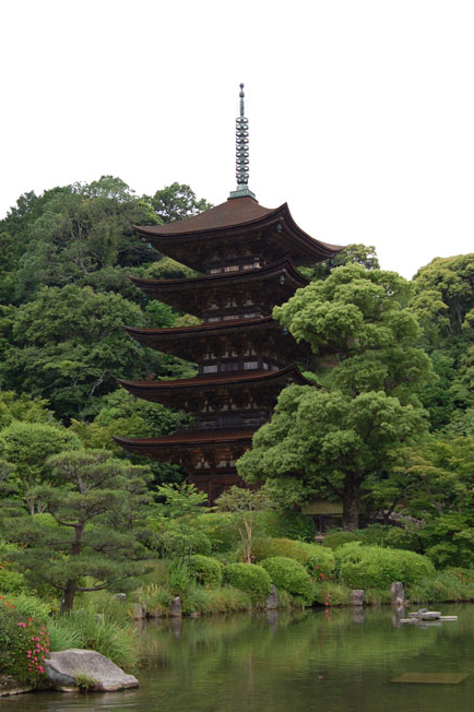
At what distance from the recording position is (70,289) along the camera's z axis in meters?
55.5

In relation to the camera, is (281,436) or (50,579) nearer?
(50,579)

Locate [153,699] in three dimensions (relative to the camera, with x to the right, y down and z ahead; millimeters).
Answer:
(-1060, 4359, 11261)

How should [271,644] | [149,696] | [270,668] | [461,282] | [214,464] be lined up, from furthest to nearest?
[461,282], [214,464], [271,644], [270,668], [149,696]

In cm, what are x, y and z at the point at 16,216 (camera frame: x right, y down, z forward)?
(-1815, -1149, 7367)

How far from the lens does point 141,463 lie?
147 ft

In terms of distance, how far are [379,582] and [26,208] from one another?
56.9m

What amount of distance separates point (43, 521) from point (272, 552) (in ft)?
24.4

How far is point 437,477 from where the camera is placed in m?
30.3

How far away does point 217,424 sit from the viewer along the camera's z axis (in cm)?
4138

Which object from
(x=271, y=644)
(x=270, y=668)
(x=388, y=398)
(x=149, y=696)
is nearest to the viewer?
(x=149, y=696)

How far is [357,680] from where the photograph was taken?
1251 cm

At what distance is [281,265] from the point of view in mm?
39339

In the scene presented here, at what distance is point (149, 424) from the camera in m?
46.3

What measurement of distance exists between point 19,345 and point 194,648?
43.2m

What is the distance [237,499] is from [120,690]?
2062 cm

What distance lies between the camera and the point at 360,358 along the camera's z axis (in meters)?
34.7

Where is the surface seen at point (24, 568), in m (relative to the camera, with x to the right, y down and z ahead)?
(-3.38, 3.38, 14.19)

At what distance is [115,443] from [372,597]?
1896cm

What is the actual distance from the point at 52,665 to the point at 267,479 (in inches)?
899

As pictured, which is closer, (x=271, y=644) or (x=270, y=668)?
(x=270, y=668)

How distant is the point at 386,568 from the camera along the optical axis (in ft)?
89.7

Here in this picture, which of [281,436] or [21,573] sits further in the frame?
[281,436]
